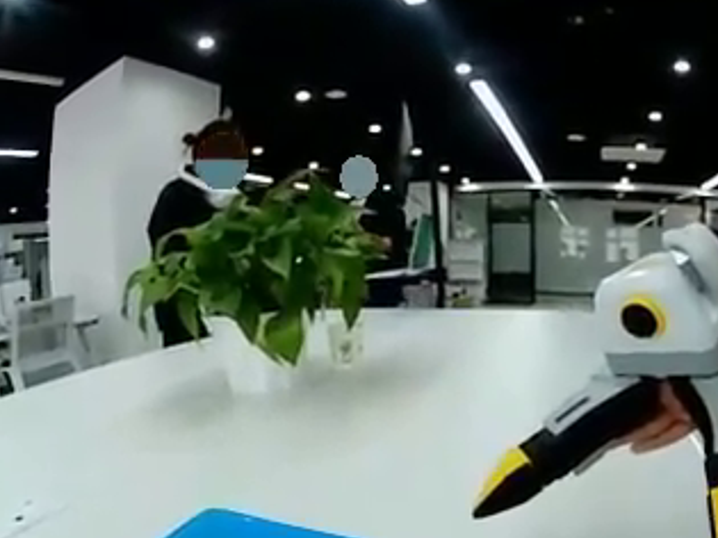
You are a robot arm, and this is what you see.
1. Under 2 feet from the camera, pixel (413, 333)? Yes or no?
No.
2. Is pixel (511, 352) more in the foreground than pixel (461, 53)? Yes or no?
Yes.
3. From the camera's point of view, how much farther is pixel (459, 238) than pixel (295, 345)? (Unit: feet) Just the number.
16.0
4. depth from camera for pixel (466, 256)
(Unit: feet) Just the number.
17.9
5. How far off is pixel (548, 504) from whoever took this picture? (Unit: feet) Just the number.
1.1
